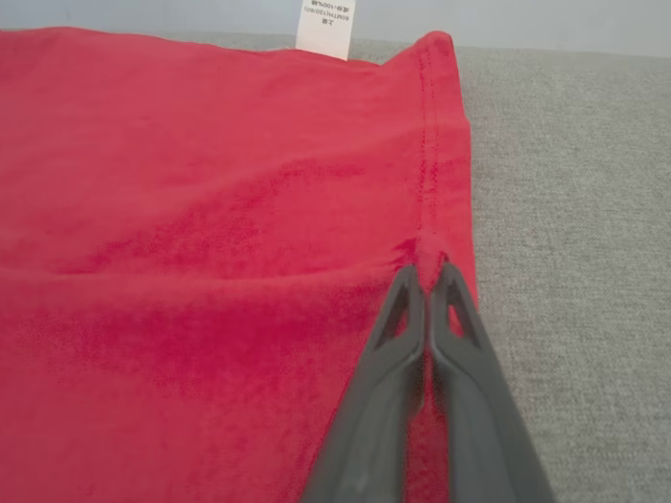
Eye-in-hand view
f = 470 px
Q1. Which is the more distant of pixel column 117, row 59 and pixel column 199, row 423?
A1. pixel column 117, row 59

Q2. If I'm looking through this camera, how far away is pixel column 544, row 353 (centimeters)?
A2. 11.8 centimeters

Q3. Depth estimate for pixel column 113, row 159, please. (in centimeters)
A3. 17.9 centimeters

